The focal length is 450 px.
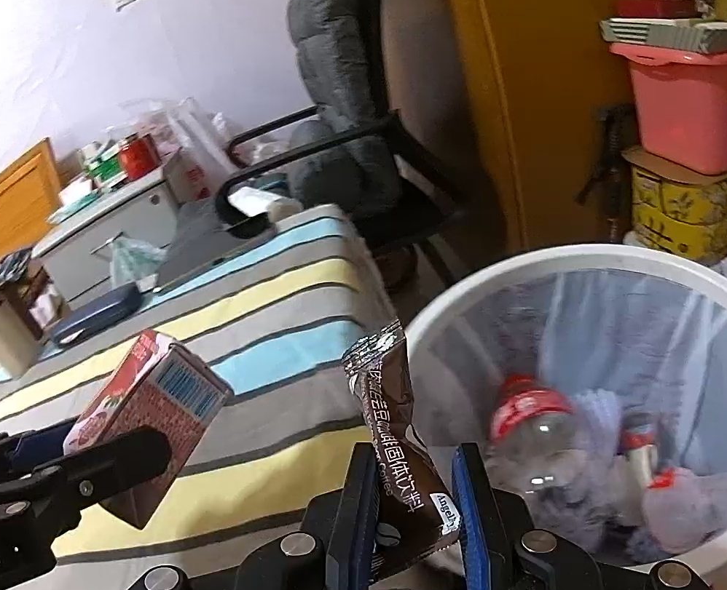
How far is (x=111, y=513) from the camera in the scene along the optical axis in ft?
0.43

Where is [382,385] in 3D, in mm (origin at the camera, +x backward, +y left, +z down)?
(-129, -6, 27)

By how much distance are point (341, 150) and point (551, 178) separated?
35.9 centimetres

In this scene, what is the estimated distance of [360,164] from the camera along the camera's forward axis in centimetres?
66.6

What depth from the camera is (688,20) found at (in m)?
0.43

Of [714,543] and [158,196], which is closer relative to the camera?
[714,543]

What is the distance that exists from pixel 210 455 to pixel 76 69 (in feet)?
4.71

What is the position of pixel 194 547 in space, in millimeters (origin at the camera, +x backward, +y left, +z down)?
(-196, 92, 128)

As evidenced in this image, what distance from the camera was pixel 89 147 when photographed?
1.18 m

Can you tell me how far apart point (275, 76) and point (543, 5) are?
0.89m

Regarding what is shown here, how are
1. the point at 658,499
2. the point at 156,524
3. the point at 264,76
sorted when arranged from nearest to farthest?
1. the point at 658,499
2. the point at 156,524
3. the point at 264,76

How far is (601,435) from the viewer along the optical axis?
249 mm

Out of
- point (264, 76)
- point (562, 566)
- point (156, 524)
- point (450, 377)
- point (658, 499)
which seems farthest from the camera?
point (264, 76)

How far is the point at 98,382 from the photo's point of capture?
0.38m

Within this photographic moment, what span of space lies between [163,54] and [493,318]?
4.353 feet

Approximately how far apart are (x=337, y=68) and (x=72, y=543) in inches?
24.36

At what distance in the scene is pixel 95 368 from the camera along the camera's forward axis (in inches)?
15.86

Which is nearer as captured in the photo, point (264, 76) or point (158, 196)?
point (158, 196)

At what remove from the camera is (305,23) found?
60.0 cm

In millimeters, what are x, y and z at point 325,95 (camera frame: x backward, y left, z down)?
(-760, 75, -364)

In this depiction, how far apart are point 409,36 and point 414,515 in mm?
930

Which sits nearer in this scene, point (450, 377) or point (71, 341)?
point (450, 377)

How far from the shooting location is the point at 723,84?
17.08 inches
